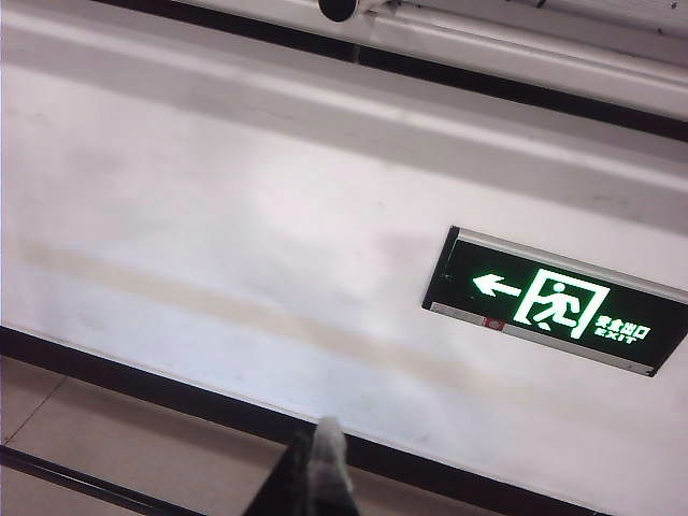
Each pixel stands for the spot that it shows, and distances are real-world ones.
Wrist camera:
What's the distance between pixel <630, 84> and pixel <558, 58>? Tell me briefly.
The distance is about 0.034 meters.
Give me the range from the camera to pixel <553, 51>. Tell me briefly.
Somewhere near 0.228 meters.
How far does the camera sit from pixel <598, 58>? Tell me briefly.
The camera is 0.226 meters from pixel <598, 58>.
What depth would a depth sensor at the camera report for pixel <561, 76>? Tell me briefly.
The depth is 0.230 meters.
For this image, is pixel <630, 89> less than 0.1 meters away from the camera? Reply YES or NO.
NO
